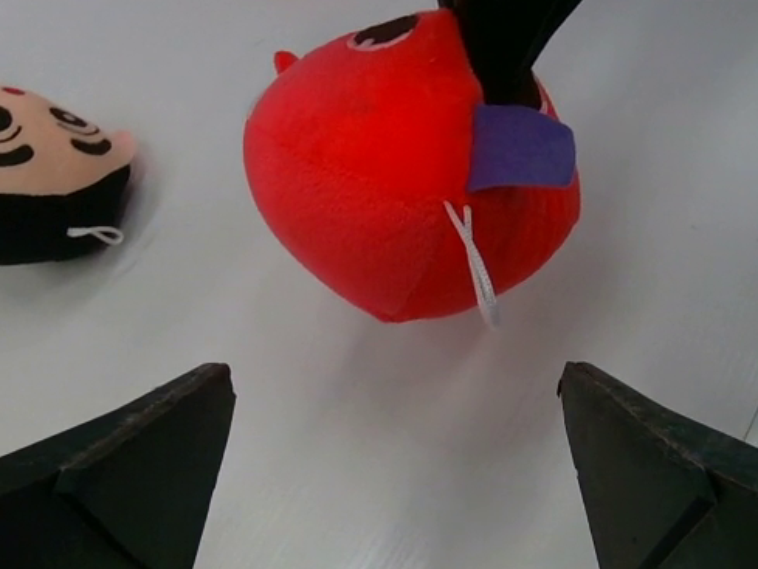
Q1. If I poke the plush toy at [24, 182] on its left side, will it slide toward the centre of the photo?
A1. Yes.

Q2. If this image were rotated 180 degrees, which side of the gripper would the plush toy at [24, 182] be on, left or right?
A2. Right.

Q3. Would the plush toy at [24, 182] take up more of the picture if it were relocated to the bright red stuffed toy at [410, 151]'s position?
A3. Yes.

